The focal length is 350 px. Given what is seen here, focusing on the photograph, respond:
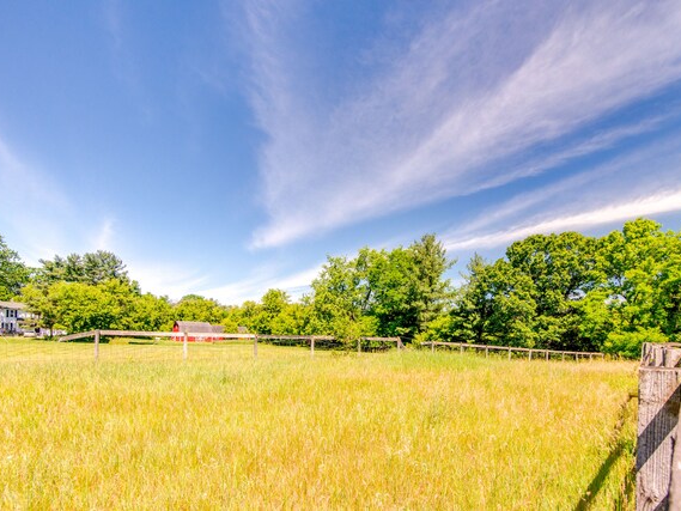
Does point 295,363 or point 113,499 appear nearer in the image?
point 113,499

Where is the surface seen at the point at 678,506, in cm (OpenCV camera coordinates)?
(109, 81, 109)

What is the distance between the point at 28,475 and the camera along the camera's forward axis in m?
3.51

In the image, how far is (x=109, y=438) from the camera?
4.38 meters

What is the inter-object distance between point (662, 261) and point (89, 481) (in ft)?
116

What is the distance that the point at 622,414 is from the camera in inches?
228

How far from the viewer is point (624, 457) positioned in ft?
12.4

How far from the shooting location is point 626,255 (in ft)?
96.5

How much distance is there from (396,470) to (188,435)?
2730 millimetres

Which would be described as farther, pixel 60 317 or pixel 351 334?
pixel 60 317

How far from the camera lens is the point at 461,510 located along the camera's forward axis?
293cm

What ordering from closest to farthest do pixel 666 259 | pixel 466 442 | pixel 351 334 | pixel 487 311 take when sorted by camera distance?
1. pixel 466 442
2. pixel 351 334
3. pixel 666 259
4. pixel 487 311

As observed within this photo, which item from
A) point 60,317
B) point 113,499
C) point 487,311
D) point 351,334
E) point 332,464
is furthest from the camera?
point 60,317

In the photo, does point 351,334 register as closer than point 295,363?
No

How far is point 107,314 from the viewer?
55093 mm

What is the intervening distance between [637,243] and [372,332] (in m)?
26.7

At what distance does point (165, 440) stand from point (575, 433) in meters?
5.39

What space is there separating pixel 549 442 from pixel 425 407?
1904 millimetres

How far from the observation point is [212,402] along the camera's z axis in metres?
6.34

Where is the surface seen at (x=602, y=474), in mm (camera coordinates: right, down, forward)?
(2620, 2190, 3399)

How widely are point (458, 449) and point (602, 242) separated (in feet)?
127

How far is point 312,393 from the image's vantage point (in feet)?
23.4

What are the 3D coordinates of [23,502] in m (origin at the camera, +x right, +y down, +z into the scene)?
(-2.60, 2.03, 2.99)
